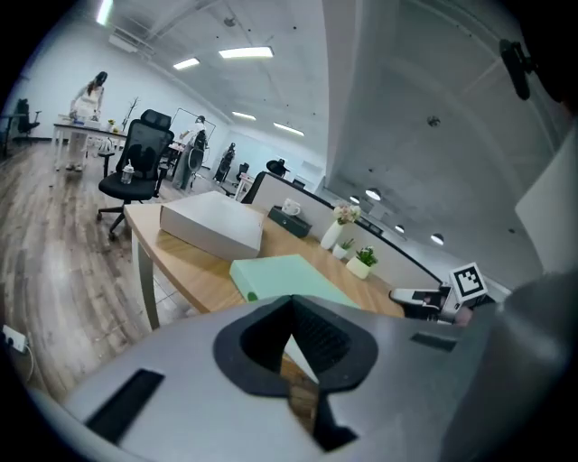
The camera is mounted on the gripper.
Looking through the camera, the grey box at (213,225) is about 28.0 centimetres away.
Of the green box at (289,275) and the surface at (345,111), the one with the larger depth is the surface at (345,111).
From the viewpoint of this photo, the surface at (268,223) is 70.8 centimetres away.
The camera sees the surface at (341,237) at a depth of 85.8 centimetres.
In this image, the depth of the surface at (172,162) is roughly 237.3 centimetres.
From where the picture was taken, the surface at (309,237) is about 87.2 centimetres away.
